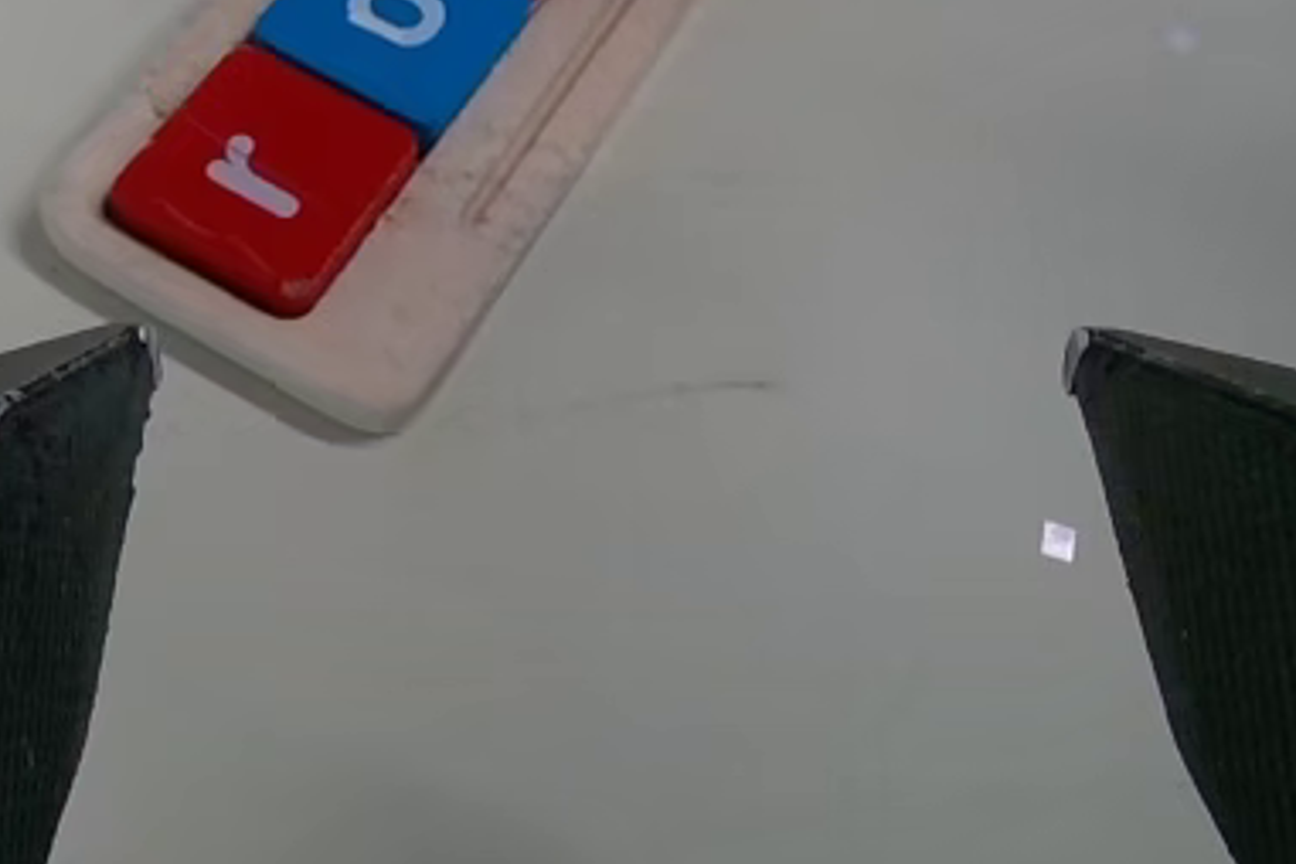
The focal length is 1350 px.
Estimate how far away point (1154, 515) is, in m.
0.091
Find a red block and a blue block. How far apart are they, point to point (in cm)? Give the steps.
Red block: pixel (270, 171), depth ≈ 17.7 cm
Blue block: pixel (406, 18), depth ≈ 19.2 cm
Gap in the image plane ≈ 2.9 cm
Depth gap = 19.2 - 17.7 = 1.5 cm
Distance = √(gap in the image plane² + depth gap²) = √(2.9² + 1.5²) = 3.3 cm
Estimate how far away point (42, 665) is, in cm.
8.0
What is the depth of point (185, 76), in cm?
18.6
